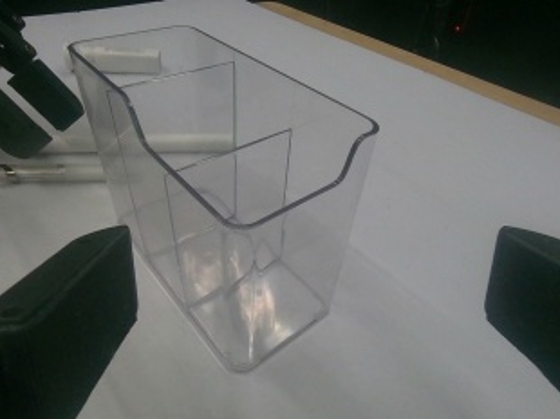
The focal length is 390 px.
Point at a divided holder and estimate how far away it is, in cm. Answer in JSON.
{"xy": [233, 150], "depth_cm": 15.0}
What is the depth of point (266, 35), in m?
0.515
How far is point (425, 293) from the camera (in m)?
0.207
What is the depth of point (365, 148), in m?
0.128
